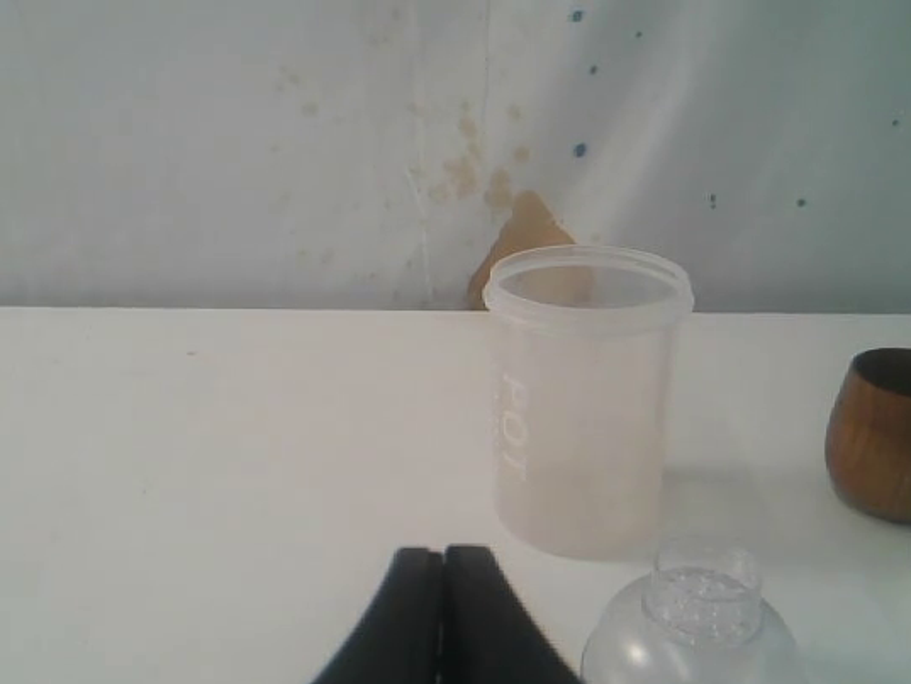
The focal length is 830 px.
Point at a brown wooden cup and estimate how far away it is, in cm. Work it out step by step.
Location: (903, 435)
Endpoints: (899, 348), (899, 523)
Size in pixels = 523 - 348 = 175 px
Actual size ≈ 9.1 cm
Distance from the camera = focal length * actual size / size in pixels = 830 * 9.1 / 175 = 43.2 cm
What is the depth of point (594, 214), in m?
0.69
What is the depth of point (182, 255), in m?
0.73
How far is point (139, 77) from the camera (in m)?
0.66
